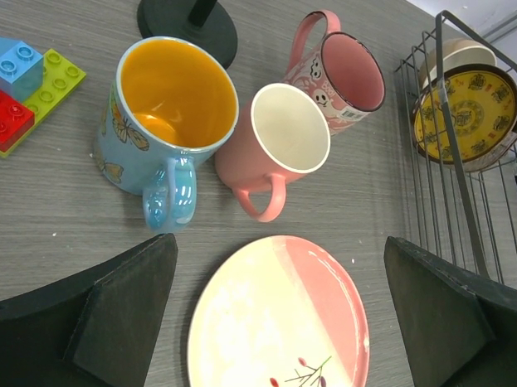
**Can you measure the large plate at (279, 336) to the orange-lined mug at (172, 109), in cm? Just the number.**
23.8

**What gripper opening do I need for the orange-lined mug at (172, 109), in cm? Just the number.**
7.5

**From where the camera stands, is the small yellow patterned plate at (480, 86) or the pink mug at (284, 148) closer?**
pink mug

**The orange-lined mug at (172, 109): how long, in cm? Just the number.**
13.0

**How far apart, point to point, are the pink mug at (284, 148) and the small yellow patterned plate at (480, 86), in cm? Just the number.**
33.1

